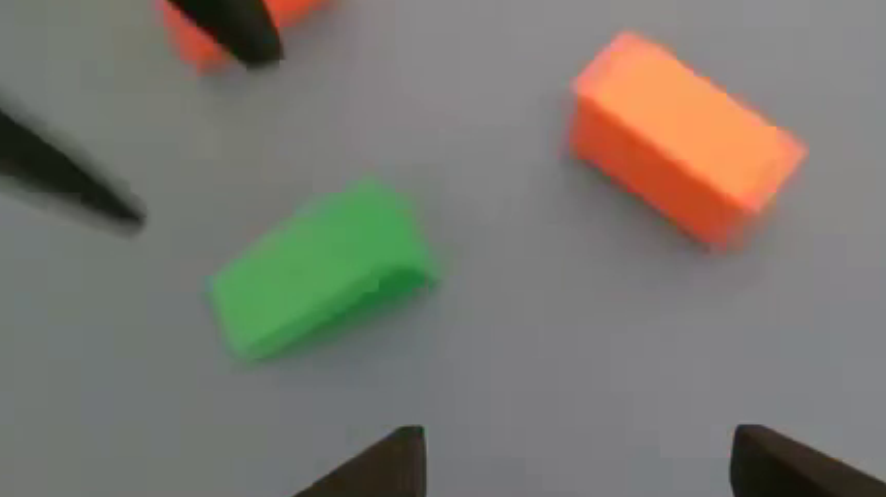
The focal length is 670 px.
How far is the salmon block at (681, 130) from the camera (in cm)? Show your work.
Physical size ≈ 3.9 cm
Opposite edges: (637, 195), (713, 84)
Apparent size = sqrt((713 - 637)^2 + (195 - 84)^2) = 135 px
Depth = focal length * physical size / apparent size = 670 * 3.9 / 135 = 19.4 cm
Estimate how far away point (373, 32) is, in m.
0.23
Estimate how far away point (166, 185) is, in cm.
21.2
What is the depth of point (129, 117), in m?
0.22
